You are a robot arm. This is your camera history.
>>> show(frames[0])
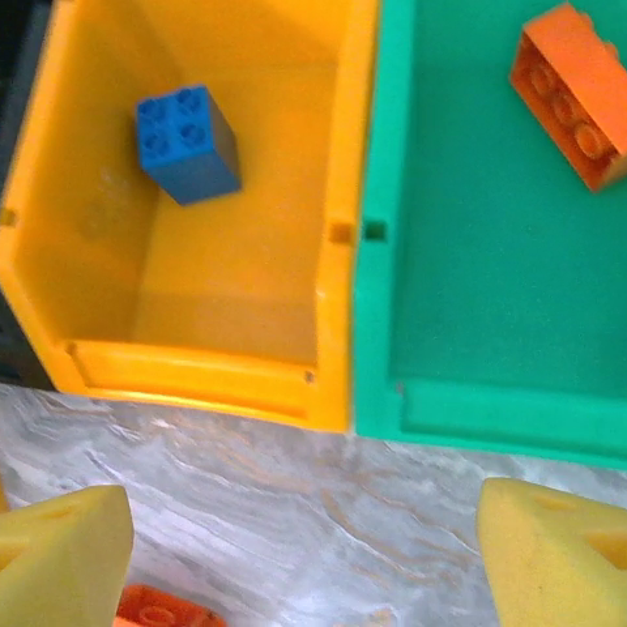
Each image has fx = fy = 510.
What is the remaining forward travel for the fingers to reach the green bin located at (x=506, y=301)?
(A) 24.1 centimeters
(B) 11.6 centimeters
(B) 11.6 centimeters

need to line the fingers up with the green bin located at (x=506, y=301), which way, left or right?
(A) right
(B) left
(A) right

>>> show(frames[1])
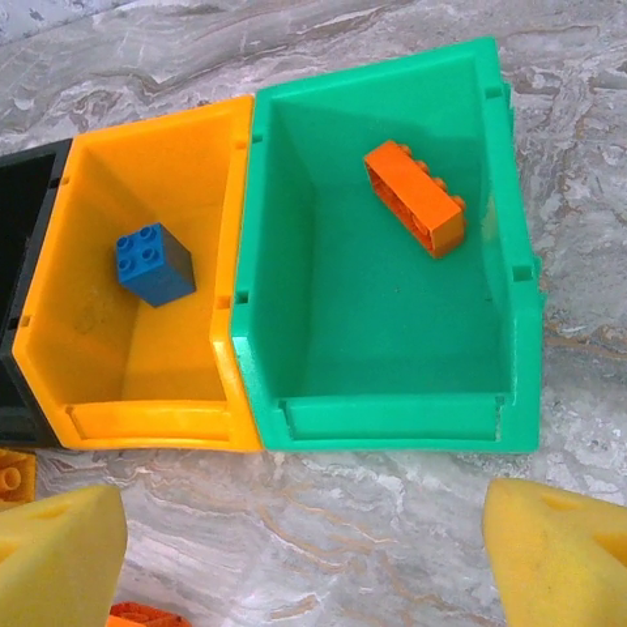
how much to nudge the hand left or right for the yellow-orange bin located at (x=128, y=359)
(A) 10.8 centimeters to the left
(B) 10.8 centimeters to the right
(A) 10.8 centimeters to the left

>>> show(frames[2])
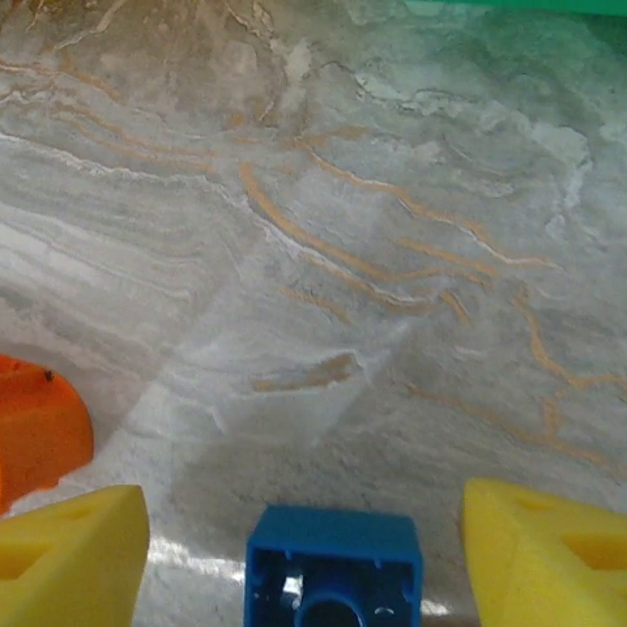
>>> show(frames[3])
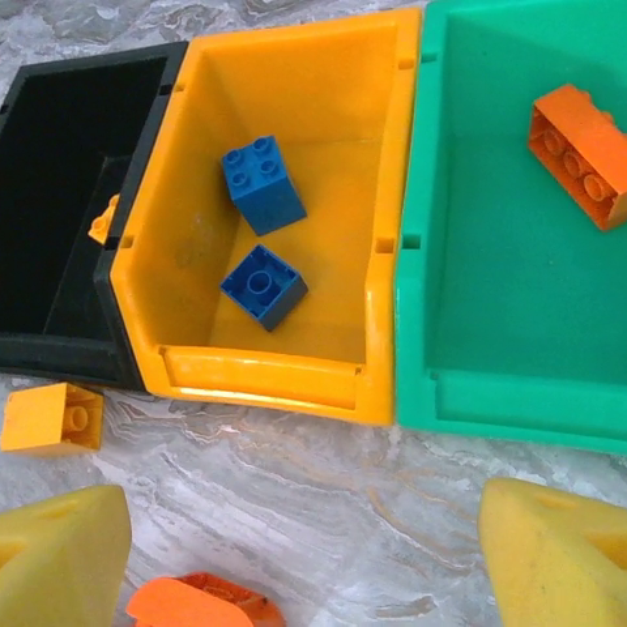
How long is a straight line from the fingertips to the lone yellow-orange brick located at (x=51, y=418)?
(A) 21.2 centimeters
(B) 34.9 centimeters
(A) 21.2 centimeters

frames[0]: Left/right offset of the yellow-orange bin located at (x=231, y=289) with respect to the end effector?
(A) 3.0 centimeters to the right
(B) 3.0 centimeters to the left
(B) 3.0 centimeters to the left

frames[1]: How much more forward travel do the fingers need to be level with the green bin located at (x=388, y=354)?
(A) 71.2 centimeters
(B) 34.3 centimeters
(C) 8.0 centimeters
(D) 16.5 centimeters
(D) 16.5 centimeters

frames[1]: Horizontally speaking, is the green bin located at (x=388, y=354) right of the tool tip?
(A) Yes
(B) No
(A) Yes

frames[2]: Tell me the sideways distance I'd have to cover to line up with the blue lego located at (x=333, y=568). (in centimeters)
0.6 centimeters to the right

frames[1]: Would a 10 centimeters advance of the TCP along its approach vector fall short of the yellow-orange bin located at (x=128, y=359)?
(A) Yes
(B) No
(A) Yes

